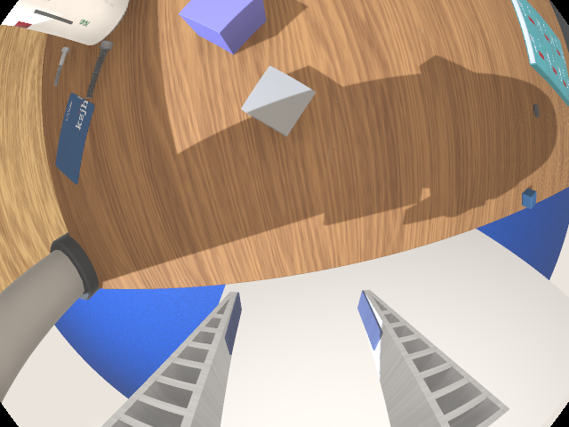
depth of the block near (277, 100)
I need it in mm.
Answer:
103 mm
What depth does the camera see the point at (420, 26) at? I need it in mm.
Answer:
100 mm
the depth at the card near (74, 136)? I need it in mm.
Answer:
127 mm
